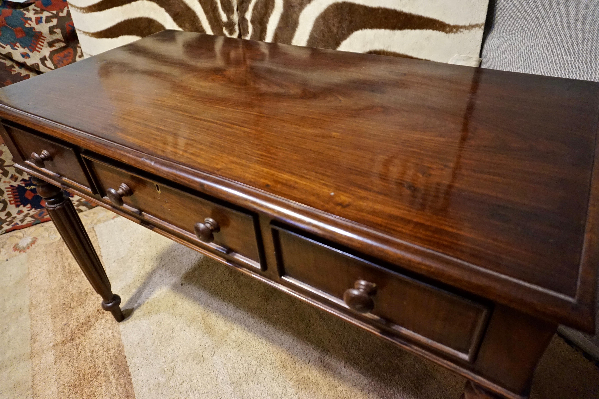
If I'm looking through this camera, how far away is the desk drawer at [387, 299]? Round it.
54cm.
